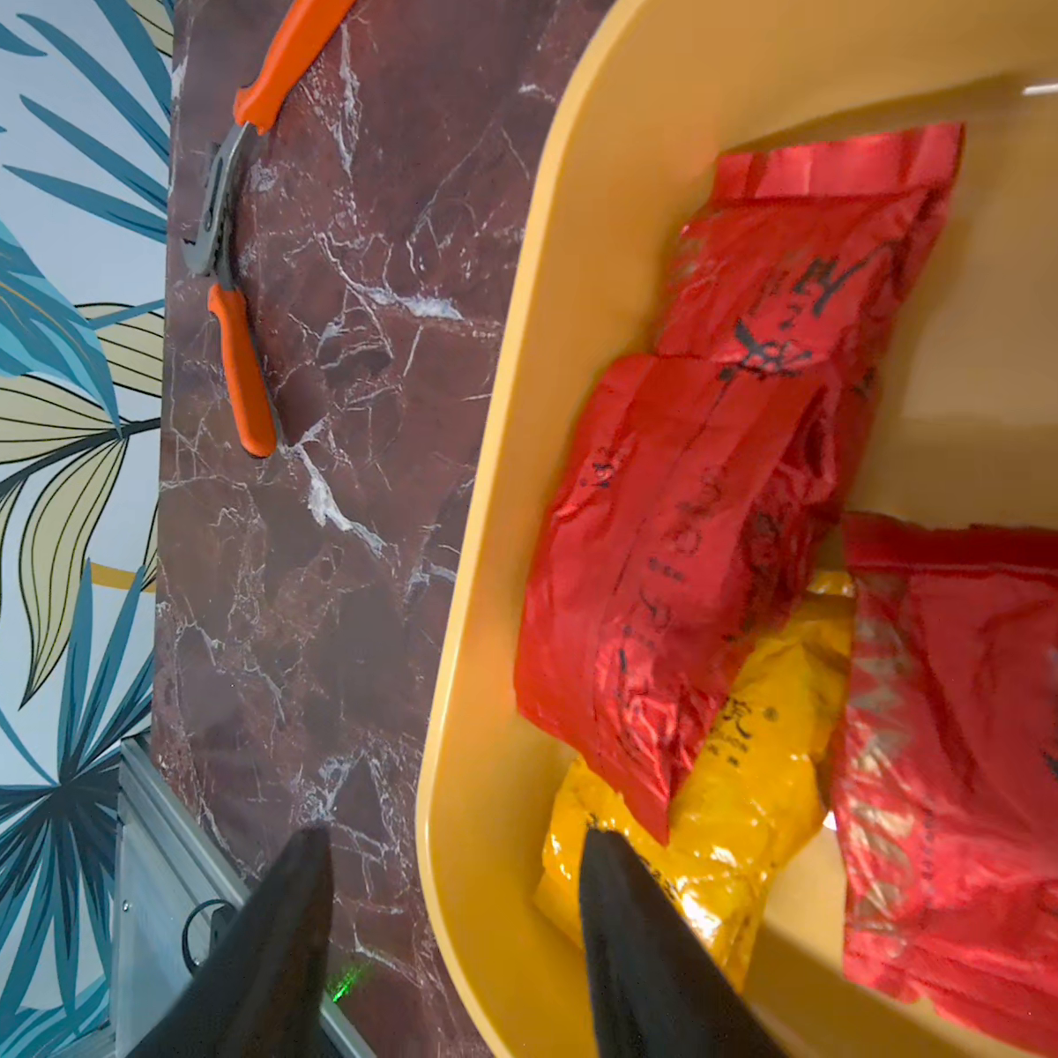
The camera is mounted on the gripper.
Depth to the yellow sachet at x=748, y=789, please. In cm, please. 13.6 cm
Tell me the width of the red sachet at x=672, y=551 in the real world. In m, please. 0.061 m
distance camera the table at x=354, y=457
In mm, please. 292 mm
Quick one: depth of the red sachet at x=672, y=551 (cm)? 12.5 cm
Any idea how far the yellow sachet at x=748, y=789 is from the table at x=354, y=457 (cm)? 21.2 cm
